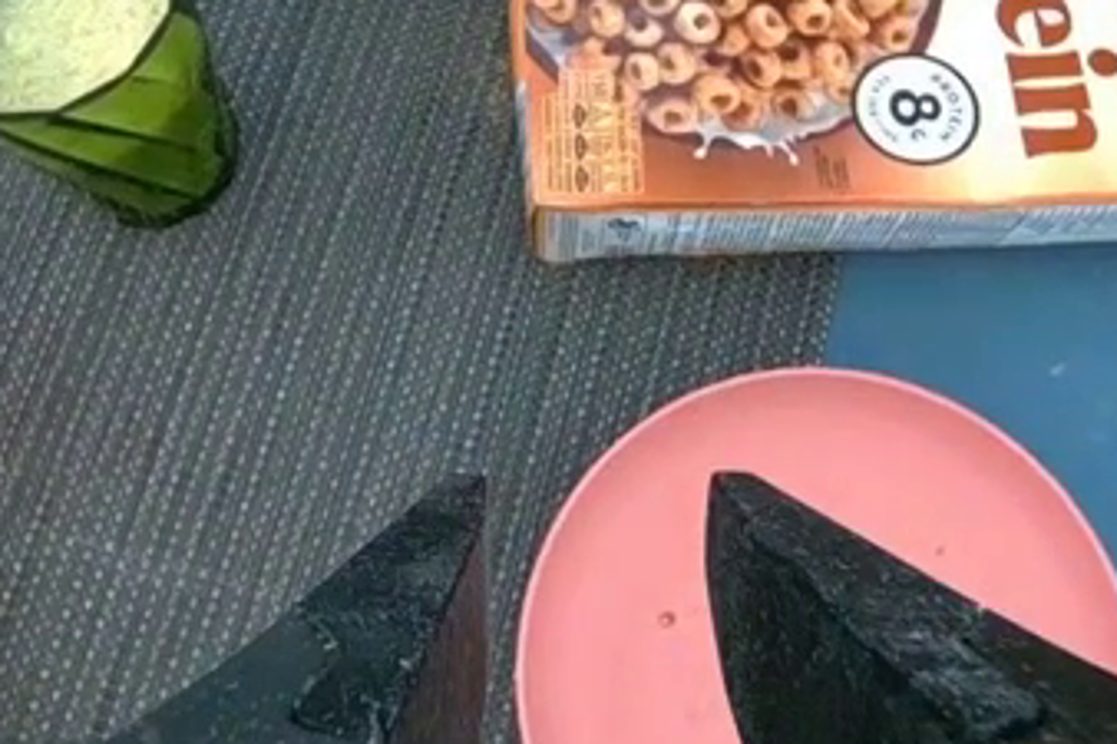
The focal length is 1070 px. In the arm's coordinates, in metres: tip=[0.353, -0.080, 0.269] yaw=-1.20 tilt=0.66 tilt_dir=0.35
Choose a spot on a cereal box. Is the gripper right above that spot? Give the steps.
Cereal box: at (950, 1)
Where the gripper would land: (548, 636)
Error right in the image ≈ 0.139 m
Error up in the image ≈ 0.209 m
Image right, in the arm's axes = (cos(yaw), sin(yaw)) = (cos(-1.20), sin(-1.20)) = (0.362, -0.932)
Image up, in the arm's axes = (-sin(yaw), cos(yaw)) = (0.932, 0.362)
Move = error right × image right + error up × image up = 0.139 × (0.362, -0.932) + 0.209 × (0.932, 0.362) = (0.245, -0.054) m
Target = tip + move = (0.353, -0.080) + (0.245, -0.054) = (0.598, -0.134) m
Length of the move = √(0.245² + (-0.054)²) = 0.251 m
Lined up (within 0.02 m)? 0.251 ≥ 0.02, so no
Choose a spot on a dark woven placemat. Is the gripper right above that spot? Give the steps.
Dark woven placemat: at (242, 368)
Where the gripper would land: (548, 636)
Error right in the image ≈ -0.111 m
Error up in the image ≈ 0.097 m
Image right, in the arm's axes = (cos(yaw), sin(yaw)) = (cos(-1.20), sin(-1.20)) = (0.362, -0.932)
Image up, in the arm's axes = (-sin(yaw), cos(yaw)) = (0.932, 0.362)
Move = error right × image right + error up × image up = -0.111 × (0.362, -0.932) + 0.097 × (0.932, 0.362) = (0.050, 0.139) m
Target = tip + move = (0.353, -0.080) + (0.050, 0.139) = (0.403, 0.059) m
Length of the move = √(0.050² + 0.139²) = 0.148 m
Lined up (within 0.02 m)? 0.148 ≥ 0.02, so no
